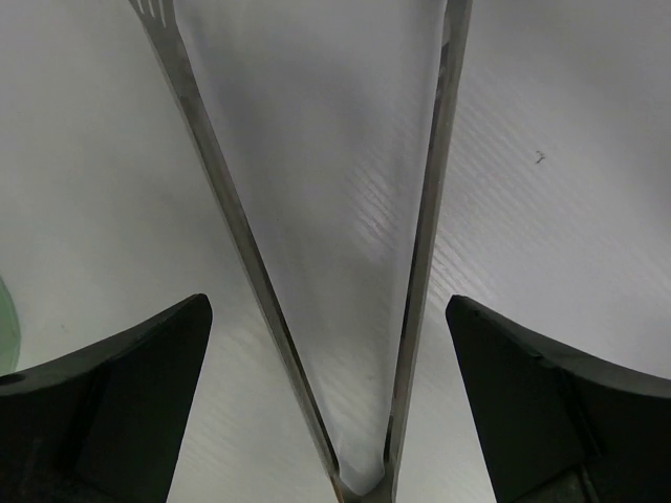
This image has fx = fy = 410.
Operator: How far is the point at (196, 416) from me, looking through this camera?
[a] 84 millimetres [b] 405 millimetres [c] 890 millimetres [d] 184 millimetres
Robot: d
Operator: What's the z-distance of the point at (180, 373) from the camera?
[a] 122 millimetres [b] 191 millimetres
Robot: a
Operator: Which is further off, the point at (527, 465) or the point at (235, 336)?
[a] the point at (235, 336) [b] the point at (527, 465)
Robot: a
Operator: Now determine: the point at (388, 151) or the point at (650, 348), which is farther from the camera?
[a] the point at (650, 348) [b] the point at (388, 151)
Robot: a
